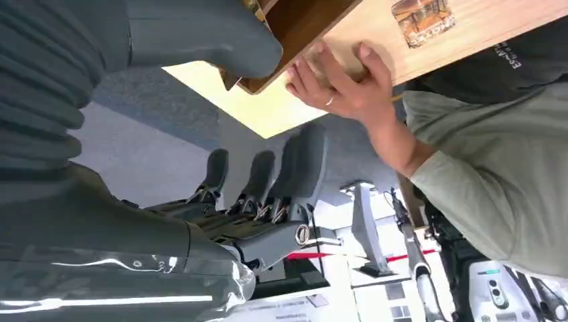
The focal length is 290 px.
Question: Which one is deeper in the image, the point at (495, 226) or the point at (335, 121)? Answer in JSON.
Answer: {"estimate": "point at (335, 121)"}

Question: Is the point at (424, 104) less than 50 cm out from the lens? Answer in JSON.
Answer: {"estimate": false}

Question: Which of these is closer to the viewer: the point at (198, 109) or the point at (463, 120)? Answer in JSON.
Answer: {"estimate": "point at (463, 120)"}

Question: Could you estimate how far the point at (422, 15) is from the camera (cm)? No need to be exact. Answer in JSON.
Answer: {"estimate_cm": 34}

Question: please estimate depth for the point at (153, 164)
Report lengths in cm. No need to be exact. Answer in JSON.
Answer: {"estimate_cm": 231}

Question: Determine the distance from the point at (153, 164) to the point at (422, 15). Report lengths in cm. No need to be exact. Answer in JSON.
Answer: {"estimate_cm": 232}

